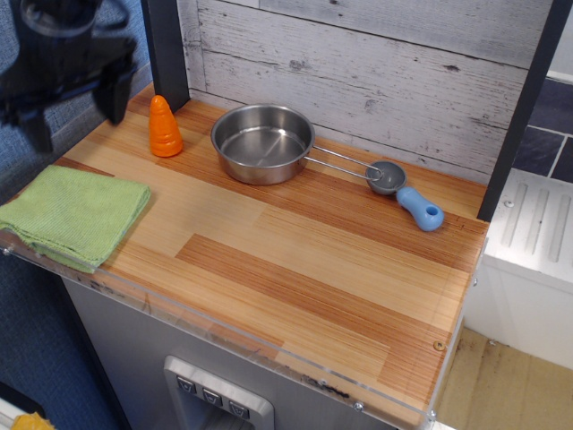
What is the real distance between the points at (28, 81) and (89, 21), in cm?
5.9
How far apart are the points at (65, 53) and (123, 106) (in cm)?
7.8
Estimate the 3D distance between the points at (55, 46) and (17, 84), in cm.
4.0
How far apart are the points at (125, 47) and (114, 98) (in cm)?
3.8
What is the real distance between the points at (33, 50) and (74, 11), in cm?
5.6
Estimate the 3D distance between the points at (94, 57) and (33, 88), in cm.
4.6
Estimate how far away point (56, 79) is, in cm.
34.2
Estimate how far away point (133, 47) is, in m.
0.377
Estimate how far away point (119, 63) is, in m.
0.380
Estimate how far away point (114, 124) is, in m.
0.416
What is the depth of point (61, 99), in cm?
36.8
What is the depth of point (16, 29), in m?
0.346
